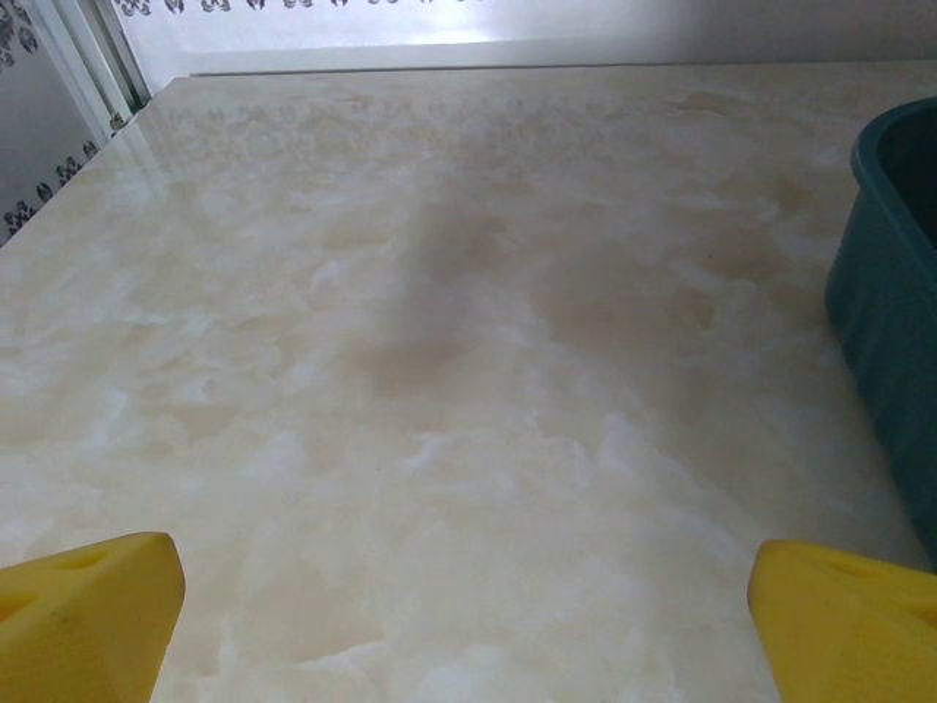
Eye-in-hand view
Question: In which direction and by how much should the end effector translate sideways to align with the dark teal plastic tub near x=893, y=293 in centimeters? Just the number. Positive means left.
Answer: -11.7

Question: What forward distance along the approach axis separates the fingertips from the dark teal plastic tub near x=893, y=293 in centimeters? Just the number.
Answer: 7.9

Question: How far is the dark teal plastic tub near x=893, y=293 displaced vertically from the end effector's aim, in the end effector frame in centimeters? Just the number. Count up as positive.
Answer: +1.9

